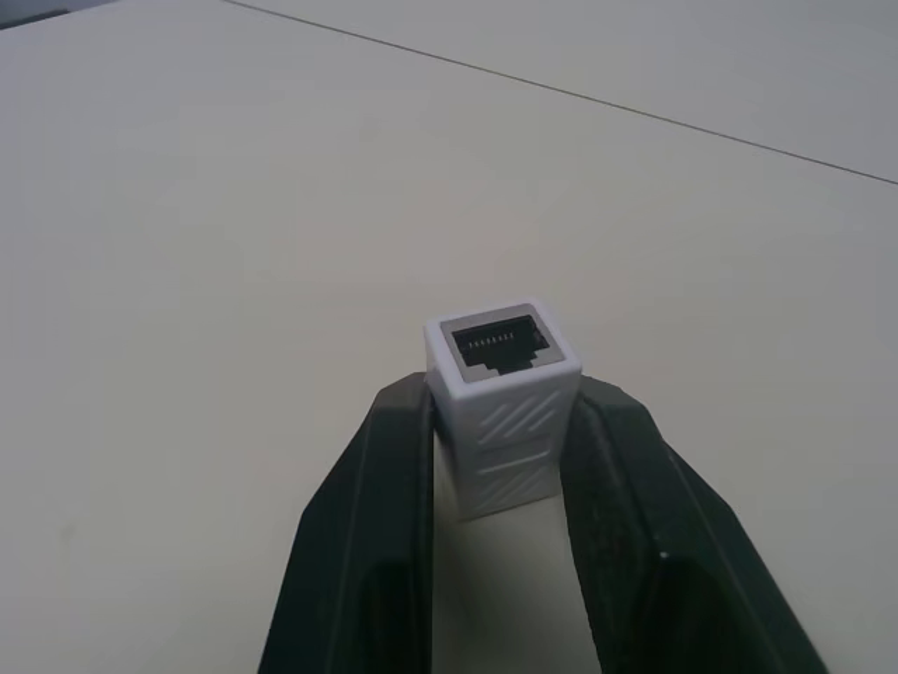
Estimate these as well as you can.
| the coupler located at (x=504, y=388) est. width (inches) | 0.8 |
